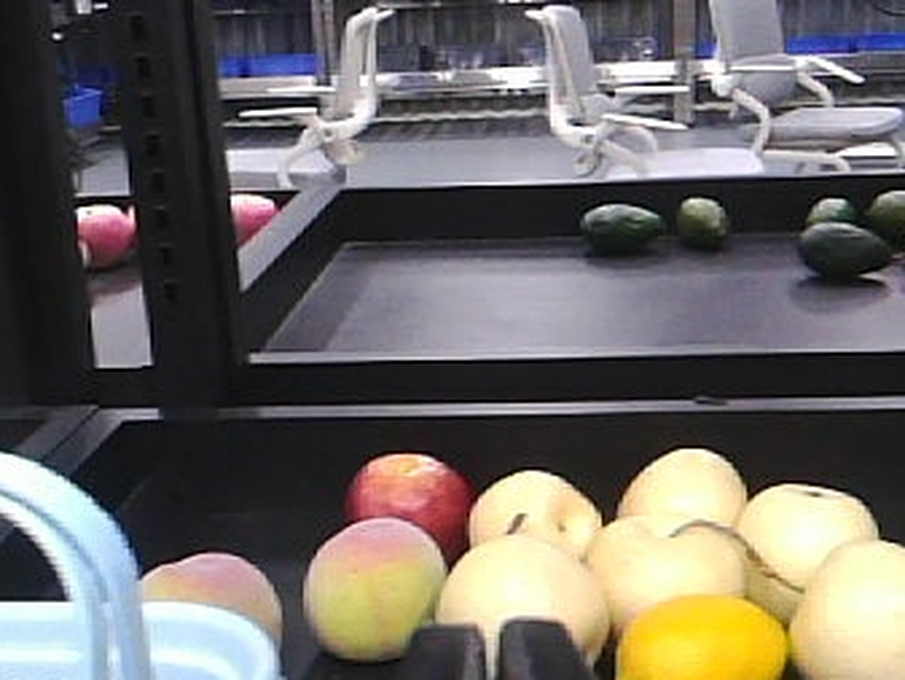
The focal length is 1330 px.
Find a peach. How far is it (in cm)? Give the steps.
Position in the image: (374, 576)
Edges: (374, 517), (374, 659)
Size in the image = 659 - 517 = 142 px
Actual size ≈ 7.6 cm
Distance = focal length · actual size / size in the image = 1330 · 7.6 / 142 = 71.2 cm
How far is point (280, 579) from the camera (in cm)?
80.6
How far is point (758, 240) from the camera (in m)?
1.569
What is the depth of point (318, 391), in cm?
96.9
